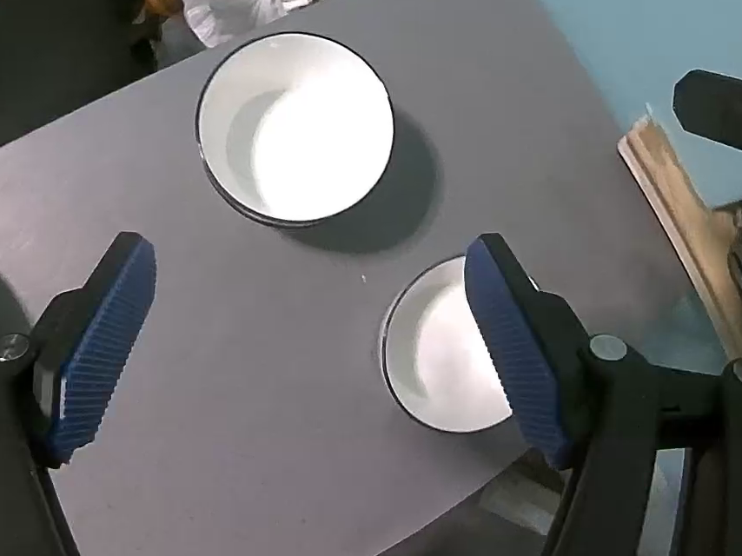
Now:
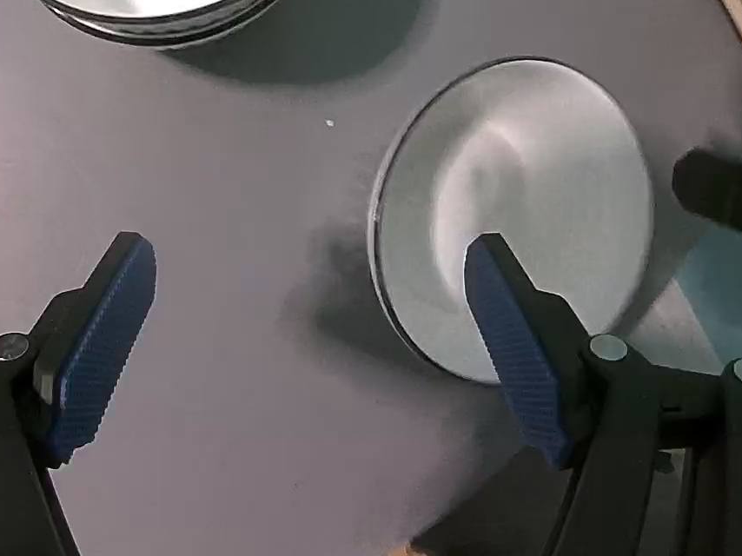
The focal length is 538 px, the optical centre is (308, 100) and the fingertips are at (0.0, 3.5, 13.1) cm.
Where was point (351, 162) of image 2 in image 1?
[374, 309]
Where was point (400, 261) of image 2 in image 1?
[399, 363]
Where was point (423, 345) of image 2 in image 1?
[414, 412]
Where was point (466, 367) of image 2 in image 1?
[445, 426]
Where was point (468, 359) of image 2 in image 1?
[447, 422]
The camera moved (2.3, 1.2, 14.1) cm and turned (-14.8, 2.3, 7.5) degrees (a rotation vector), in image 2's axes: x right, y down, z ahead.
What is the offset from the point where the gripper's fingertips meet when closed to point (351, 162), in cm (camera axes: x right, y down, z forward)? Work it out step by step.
Same point in image 1: (374, 309)
Lens distortion: too large to triangulate
Estimated depth ≈ 20.9 cm
Right of the camera = (x − centre x) × depth / focal length = (351 − 308) × 20.9 / 538 = 1.7 cm
Down from the camera = (y − centre y) × depth / focal length = (162 − 100) × 20.9 / 538 = 2.4 cm
Offset = (right, down, depth) − fingertips = (1.7, 2.4, 20.9) − (0.0, 3.5, 13.1) = (1.7, -1.1, 7.8) cm
Between the fingers? no
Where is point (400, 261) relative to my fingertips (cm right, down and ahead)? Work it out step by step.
Same point in image 1: (399, 363)
Lens distortion: too large to triangulate
Estimated depth ≈ 18.9 cm
Right of the camera ≈ 3.4 cm
Down from the camera ≈ 5.9 cm
Offset = (right, down, depth) − fingertips = (3.4, 5.9, 18.9) − (0.0, 3.5, 13.1) = (3.4, 2.4, 5.8) cm
Between the fingers? no
